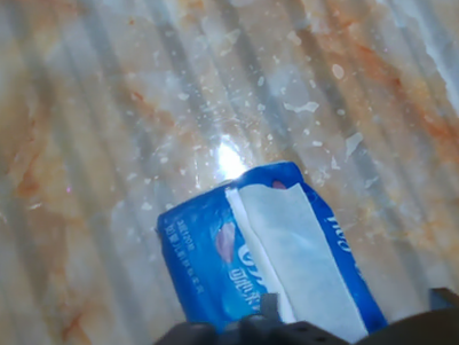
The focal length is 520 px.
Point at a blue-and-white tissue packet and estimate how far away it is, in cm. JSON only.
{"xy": [253, 240], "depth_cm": 28.5}
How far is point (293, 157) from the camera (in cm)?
35.6
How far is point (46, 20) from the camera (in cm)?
35.6
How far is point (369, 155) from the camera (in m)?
0.361
